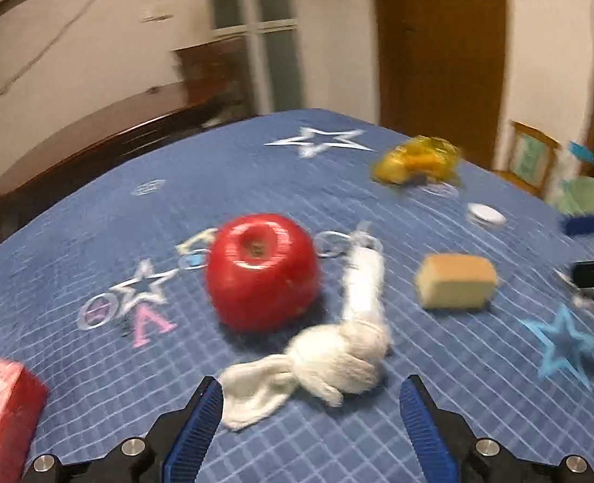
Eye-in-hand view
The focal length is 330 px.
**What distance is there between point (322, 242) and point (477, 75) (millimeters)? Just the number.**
1707

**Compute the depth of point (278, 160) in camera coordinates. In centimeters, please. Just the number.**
45

